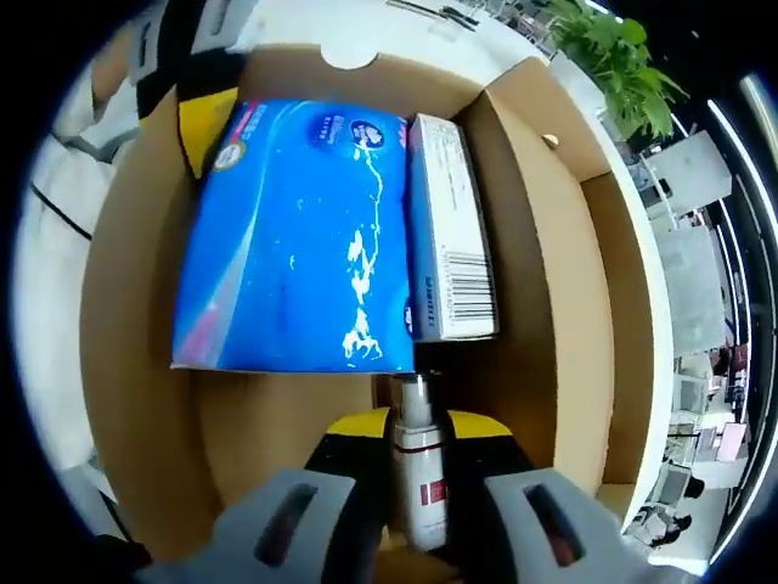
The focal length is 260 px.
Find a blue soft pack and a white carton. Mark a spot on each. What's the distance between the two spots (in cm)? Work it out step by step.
Blue soft pack: at (298, 231), depth ≈ 9.1 cm
White carton: at (450, 231), depth ≈ 10.7 cm
Offset in the image plane ≈ 6.1 cm
Depth offset = 10.7 − 9.1 = 1.6 cm
Straight-line distance = √(offset in the image plane² + depth offset²) = √(6.1² + 1.6²) = 6.3 cm
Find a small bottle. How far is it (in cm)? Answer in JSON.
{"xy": [417, 475], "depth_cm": 8.6}
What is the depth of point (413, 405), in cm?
10.3
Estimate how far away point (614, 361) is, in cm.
16.1
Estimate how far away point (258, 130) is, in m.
0.089
